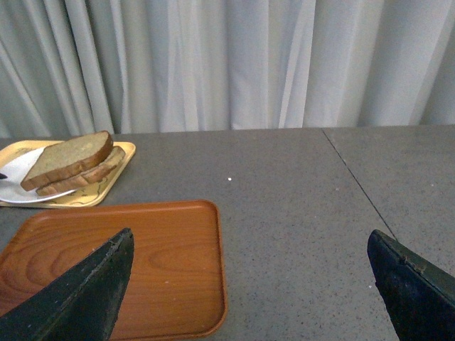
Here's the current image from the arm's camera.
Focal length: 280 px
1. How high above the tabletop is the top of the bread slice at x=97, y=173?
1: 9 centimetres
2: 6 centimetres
2
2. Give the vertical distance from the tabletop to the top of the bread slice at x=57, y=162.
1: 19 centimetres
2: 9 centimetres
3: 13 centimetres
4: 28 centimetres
2
